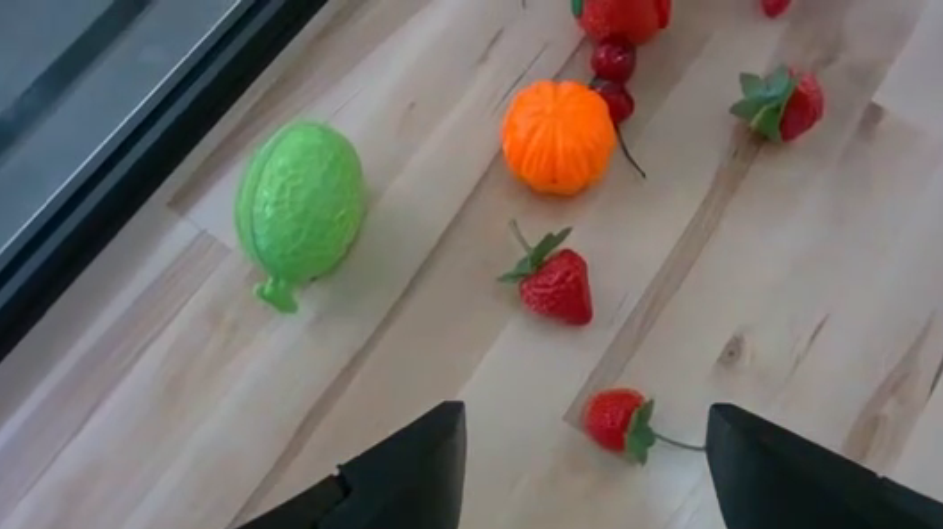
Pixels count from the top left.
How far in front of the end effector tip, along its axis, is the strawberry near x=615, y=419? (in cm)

Approximately 11 centimeters.

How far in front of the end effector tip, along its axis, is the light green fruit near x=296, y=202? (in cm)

Approximately 14 centimeters.

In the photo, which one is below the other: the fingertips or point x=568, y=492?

Point x=568, y=492.

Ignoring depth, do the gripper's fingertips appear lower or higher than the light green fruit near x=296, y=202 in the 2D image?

Lower.

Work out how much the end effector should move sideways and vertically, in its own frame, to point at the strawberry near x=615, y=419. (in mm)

Right by 22 millimeters, down by 62 millimeters.

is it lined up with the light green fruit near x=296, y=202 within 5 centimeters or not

No.

